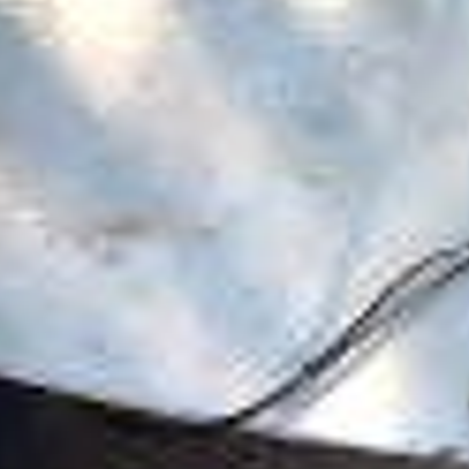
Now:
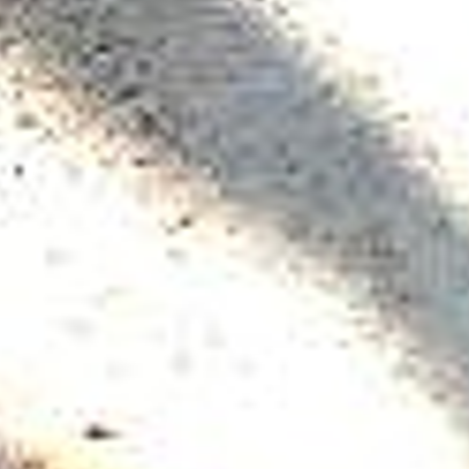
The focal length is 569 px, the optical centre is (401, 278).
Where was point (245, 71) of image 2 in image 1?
out of view
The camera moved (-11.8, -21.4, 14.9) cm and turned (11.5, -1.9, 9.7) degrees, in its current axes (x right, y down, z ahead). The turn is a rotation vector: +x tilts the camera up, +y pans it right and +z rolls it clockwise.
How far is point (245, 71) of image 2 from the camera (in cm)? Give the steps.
Same point in image 1: out of view, so can't triangulate
Depth by eye ≈ 10.3 cm
